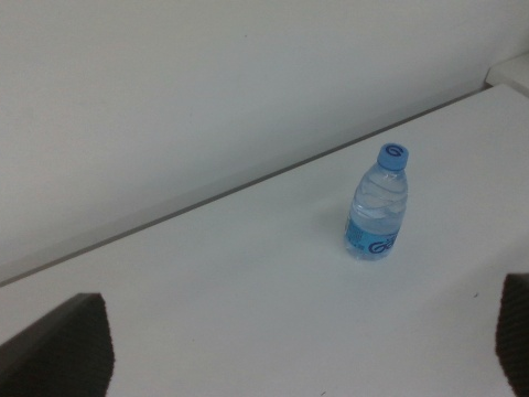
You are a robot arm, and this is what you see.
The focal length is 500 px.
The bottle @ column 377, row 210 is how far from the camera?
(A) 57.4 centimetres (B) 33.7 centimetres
(A)
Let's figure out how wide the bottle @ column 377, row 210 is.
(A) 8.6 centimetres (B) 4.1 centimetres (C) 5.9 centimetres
(C)
